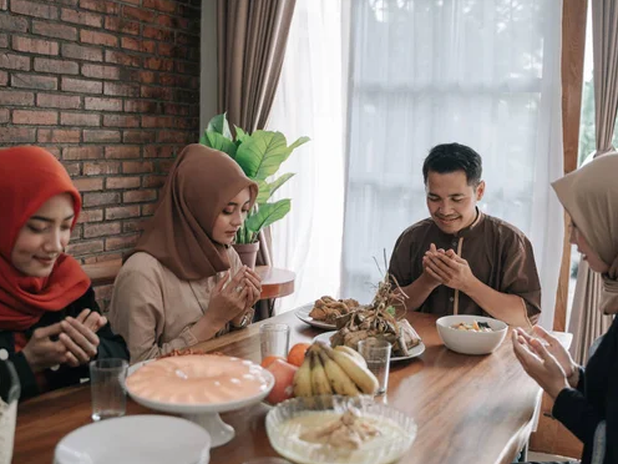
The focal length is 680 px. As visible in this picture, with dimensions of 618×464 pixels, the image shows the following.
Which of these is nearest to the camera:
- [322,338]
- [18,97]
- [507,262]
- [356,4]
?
[322,338]

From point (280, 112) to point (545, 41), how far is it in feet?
5.12

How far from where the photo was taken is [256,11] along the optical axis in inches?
157

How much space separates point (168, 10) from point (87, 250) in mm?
1483

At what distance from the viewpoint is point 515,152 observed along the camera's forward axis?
3.43m

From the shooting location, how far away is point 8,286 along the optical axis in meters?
1.64

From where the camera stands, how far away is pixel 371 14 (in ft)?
12.2

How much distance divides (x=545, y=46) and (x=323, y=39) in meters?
1.26

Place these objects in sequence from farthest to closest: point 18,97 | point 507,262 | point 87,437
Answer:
1. point 18,97
2. point 507,262
3. point 87,437

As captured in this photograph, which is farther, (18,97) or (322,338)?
(18,97)

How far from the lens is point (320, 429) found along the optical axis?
3.82ft

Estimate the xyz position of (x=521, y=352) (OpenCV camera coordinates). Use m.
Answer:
(0.52, 0.29, 1.66)

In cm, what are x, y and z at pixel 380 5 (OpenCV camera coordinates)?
(39, -123, 370)

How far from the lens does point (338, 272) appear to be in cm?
406

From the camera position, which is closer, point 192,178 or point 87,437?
point 87,437

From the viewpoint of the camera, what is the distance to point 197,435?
47.6 inches

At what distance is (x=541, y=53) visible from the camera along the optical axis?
3.32 m

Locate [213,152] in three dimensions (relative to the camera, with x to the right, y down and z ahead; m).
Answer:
(-0.32, -0.27, 2.29)

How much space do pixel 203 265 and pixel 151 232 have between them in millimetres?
199

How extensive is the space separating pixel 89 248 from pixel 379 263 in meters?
1.57

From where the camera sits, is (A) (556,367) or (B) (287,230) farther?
(B) (287,230)

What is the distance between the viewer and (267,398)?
1477 mm

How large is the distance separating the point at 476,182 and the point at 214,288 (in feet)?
3.64
